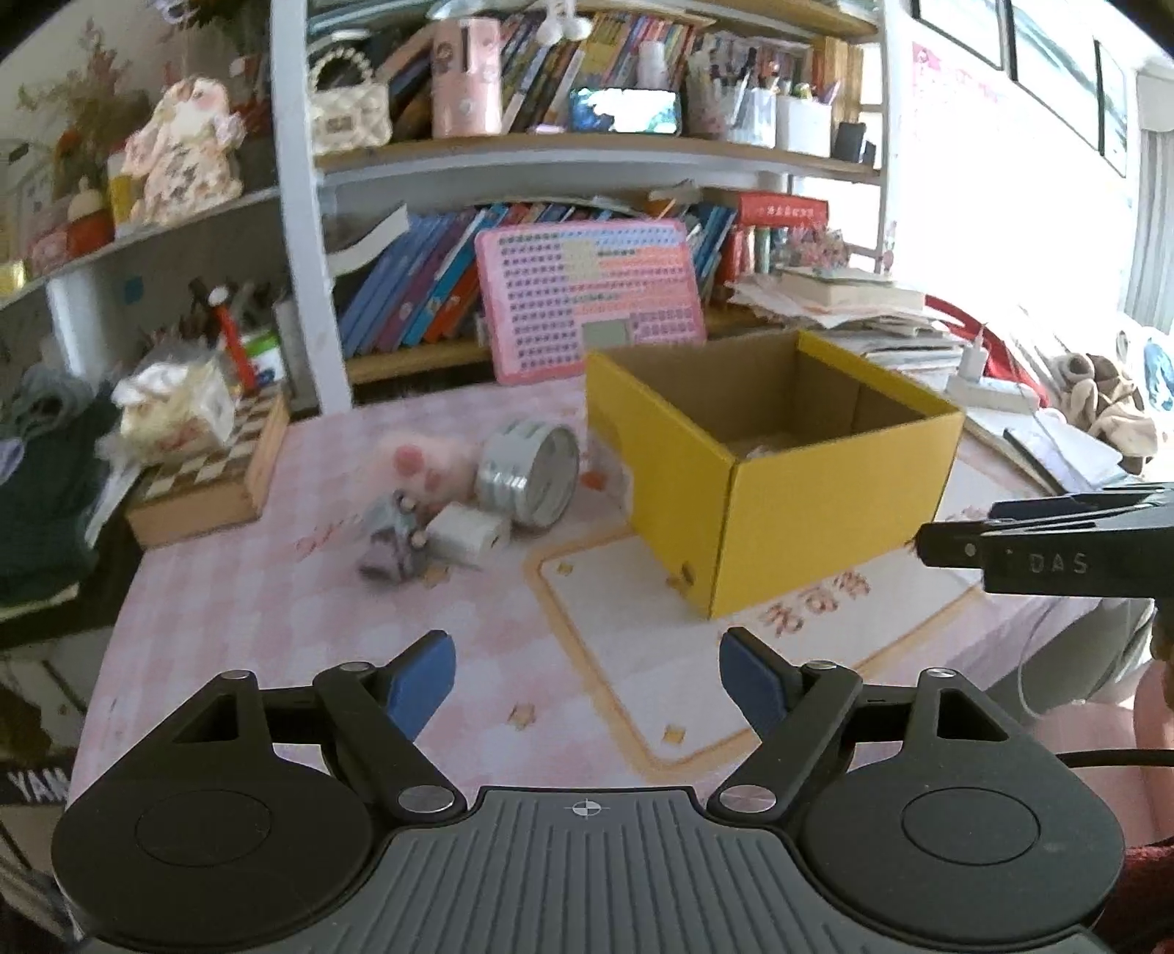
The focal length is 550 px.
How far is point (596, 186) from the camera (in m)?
0.84
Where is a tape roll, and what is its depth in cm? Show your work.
Position in the image: (527, 475)
Opposite edges: (517, 522), (539, 421)
Span in pixels = sqrt((539 - 517)**2 + (522 - 421)**2) = 103 px
Physical span ~ 7.8 cm
Distance from the camera = focal length * physical span / span in pixels = 550 * 7.8 / 103 = 41.7 cm
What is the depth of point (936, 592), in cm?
35.8
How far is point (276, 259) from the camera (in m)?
0.74
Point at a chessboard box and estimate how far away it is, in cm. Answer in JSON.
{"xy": [221, 488], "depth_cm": 42.9}
